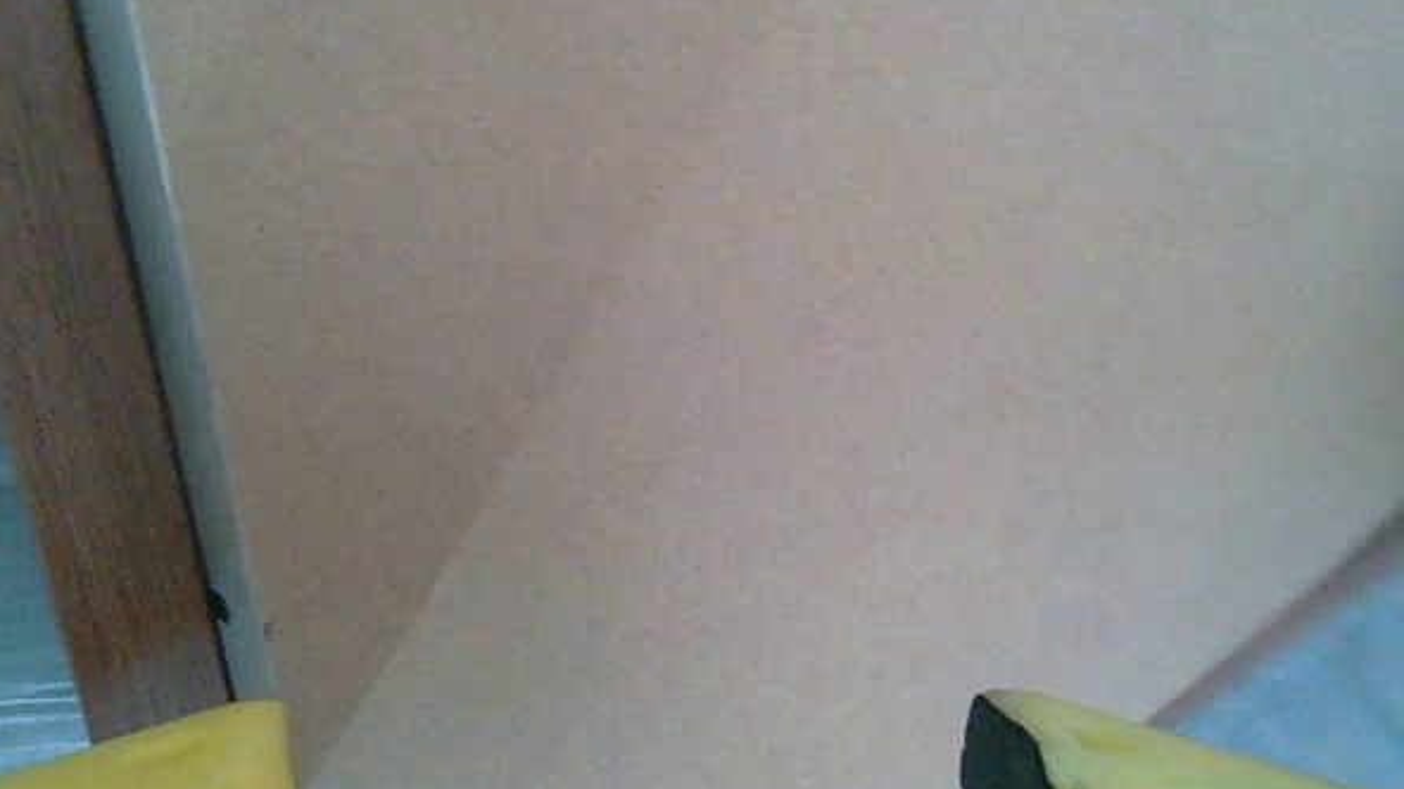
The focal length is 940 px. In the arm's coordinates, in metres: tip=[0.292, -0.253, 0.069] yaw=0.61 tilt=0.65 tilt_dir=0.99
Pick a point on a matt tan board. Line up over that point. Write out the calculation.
Matt tan board: at (661, 543)
Spot straight below the gripper: (491, 615)
Gap right in the picture: about 0.029 m
Gap up in the picture: about 0.003 m
Picture right, in the arm's axes = (cos(yaw), sin(yaw)) = (cos(0.61), sin(0.61)) = (0.820, 0.573)
Picture up, in the arm's axes = (-sin(yaw), cos(yaw)) = (-0.573, 0.820)
Move = gap right * picture right + gap up * picture up = 0.029 * (0.820, 0.573) + 0.003 * (-0.573, 0.820) = (0.022, 0.019) m
Target = tip + move = (0.292, -0.253) + (0.022, 0.019) = (0.314, -0.234) m
Distance to move = sqrt(0.022^2 + 0.019^2) = 0.029 m
Lined up before moving (within 0.02 m)? 0.029 >= 0.02, so no
